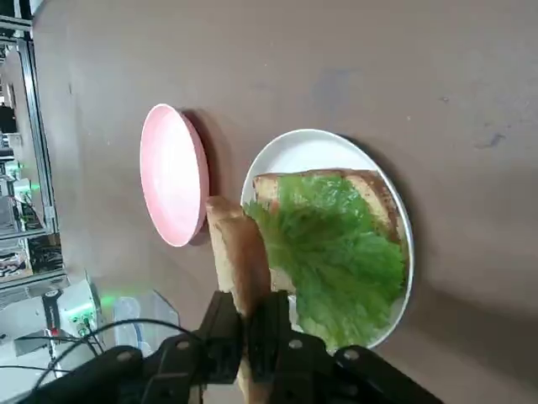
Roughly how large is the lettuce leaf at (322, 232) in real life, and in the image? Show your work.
Physical span ≈ 13.0 cm
Edge pixels: (294, 175), (374, 337)
Span in the image = √((374 − 294)² + (337 − 175)²) = 181 px
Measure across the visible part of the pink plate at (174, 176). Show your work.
Physical span ≈ 19.1 cm
Edge pixels: (174, 108), (174, 246)
Span in the image = 246 − 108 = 138 px
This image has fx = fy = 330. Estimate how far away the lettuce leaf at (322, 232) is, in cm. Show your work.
Depth = focal length × physical span / span in the image = 330 × 13.0 / 181 = 23.7 cm
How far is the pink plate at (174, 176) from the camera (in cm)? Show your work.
Depth = focal length × physical span / span in the image = 330 × 19.1 / 138 = 45.7 cm
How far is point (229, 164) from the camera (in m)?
0.381
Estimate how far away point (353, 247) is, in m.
0.216
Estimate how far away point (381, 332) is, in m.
0.214
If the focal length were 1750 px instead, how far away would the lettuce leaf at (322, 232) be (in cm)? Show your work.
Depth = focal length × physical span / span in the image = 1750 × 13.0 / 181 = 125.7 cm
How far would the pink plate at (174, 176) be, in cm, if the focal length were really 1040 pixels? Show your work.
Depth = focal length × physical span / span in the image = 1040 × 19.1 / 138 = 143.9 cm
